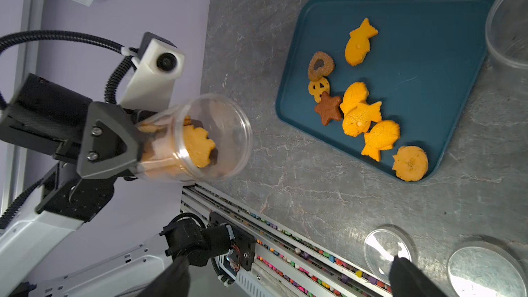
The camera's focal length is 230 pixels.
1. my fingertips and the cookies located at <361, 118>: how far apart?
27.1 centimeters
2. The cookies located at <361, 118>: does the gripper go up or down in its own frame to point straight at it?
down
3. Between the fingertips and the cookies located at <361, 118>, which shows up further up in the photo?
the cookies located at <361, 118>
